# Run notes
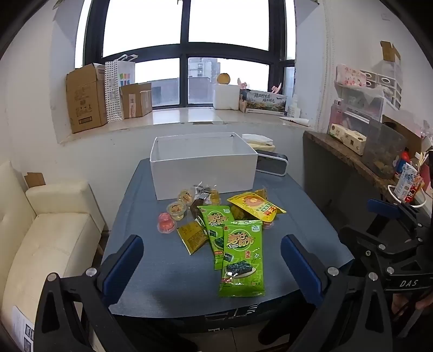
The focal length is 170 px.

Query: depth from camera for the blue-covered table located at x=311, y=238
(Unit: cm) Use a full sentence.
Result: In this image, the depth of the blue-covered table located at x=311, y=238 is roughly 34.0 cm.
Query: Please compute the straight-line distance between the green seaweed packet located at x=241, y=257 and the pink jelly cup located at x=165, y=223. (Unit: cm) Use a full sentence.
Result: As the crow flies, the green seaweed packet located at x=241, y=257 to the pink jelly cup located at x=165, y=223 is 18.1 cm.
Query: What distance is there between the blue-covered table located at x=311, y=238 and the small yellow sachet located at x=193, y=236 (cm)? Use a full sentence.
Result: Between the blue-covered table located at x=311, y=238 and the small yellow sachet located at x=193, y=236, the distance is 27.9 cm.
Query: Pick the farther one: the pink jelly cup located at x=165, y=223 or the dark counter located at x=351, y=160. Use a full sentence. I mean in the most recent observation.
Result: Of the pink jelly cup located at x=165, y=223 and the dark counter located at x=351, y=160, the one farther from the camera is the dark counter.
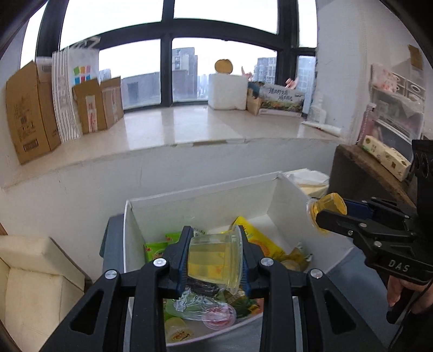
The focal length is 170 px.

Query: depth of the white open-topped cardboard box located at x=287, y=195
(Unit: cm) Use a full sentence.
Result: The white open-topped cardboard box located at x=287, y=195 appears at a camera distance of 30.3 cm.
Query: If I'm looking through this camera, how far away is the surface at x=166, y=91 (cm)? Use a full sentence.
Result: Measured from the camera, the surface at x=166, y=91 is 75.2 cm away.
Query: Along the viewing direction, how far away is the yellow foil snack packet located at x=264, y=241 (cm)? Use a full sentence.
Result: The distance between the lens and the yellow foil snack packet located at x=264, y=241 is 30.5 cm.
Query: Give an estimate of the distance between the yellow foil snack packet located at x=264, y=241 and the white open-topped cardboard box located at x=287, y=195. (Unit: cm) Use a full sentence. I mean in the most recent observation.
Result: Measured in 3D, the distance from the yellow foil snack packet located at x=264, y=241 to the white open-topped cardboard box located at x=287, y=195 is 10.1 cm.
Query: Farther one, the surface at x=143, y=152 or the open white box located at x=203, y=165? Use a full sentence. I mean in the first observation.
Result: In terms of distance to the camera, between the surface at x=143, y=152 and the open white box located at x=203, y=165 the larger belongs to the surface at x=143, y=152.
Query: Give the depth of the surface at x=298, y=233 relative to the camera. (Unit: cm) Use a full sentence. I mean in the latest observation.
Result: The scene depth at the surface at x=298, y=233 is 28.1 cm.
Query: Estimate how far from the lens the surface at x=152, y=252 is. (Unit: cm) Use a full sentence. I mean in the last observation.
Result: Looking through the camera, the surface at x=152, y=252 is about 25.9 cm away.
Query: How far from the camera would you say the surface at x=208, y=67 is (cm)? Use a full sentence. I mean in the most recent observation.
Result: The depth of the surface at x=208, y=67 is 75.3 cm.
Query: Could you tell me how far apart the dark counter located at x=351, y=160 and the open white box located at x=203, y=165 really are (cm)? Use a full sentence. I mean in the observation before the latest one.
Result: The open white box located at x=203, y=165 lies at a distance from the dark counter located at x=351, y=160 of about 59.9 cm.
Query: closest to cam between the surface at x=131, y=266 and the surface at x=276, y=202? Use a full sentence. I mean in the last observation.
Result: Depth-wise, of the surface at x=131, y=266 and the surface at x=276, y=202, the nearer is the surface at x=131, y=266.
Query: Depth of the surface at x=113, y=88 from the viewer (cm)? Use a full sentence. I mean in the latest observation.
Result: The surface at x=113, y=88 appears at a camera distance of 51.3 cm.
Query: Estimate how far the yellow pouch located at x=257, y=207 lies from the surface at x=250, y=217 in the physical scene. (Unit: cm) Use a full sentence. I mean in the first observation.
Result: distance from the surface at x=250, y=217 to the yellow pouch located at x=257, y=207 is roughly 2.9 cm
